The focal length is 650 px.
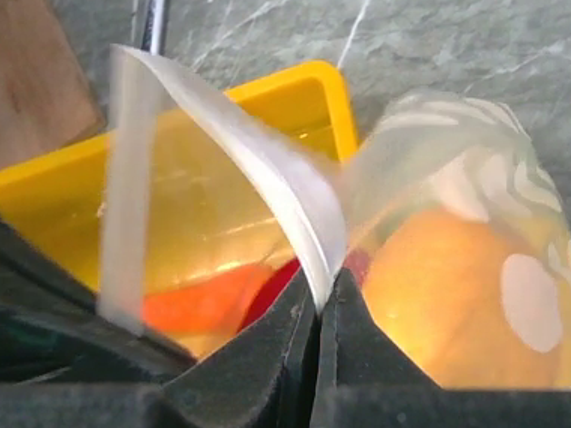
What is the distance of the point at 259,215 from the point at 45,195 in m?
0.166

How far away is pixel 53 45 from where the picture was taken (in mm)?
547

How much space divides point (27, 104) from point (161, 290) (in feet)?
0.689

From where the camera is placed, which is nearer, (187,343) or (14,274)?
(14,274)

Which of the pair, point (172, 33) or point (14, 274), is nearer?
point (14, 274)

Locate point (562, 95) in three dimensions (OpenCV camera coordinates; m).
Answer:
(0.171, -0.073, 0.386)

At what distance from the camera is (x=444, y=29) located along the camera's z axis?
0.425m

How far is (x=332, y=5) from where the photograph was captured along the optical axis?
46.3 centimetres

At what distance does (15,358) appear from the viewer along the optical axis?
19.7 centimetres

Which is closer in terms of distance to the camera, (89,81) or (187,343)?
(187,343)

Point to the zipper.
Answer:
[128, 185]

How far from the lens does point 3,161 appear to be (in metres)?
0.543

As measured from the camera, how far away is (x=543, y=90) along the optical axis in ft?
1.285

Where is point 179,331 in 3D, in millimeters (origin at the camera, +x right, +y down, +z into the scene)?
(-67, 75, 429)

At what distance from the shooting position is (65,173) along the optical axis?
466 millimetres

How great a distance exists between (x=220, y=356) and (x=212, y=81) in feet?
1.369

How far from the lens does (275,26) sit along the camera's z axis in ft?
1.571

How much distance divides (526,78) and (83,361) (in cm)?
31.5
